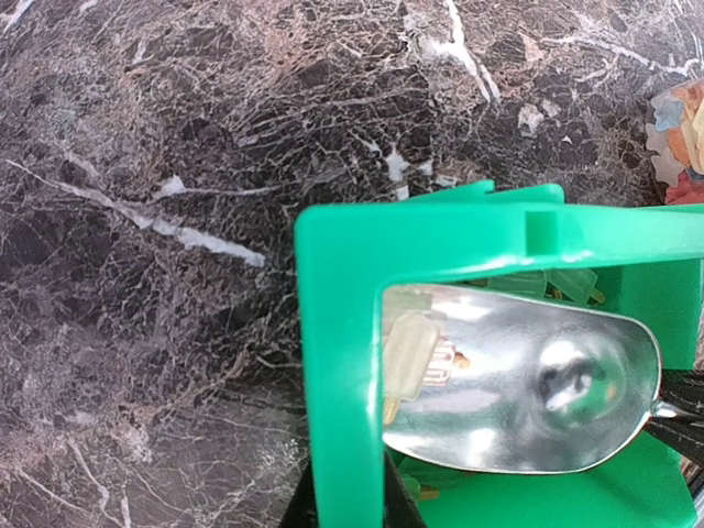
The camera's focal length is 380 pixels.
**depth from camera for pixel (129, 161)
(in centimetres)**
11.6 centimetres.

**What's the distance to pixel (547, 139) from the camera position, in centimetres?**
14.2 centimetres.

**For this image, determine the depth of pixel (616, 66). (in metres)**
0.147 metres.

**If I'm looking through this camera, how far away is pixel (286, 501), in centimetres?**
13.5 centimetres.

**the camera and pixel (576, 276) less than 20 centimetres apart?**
Yes.

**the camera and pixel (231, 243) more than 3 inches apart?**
Yes.

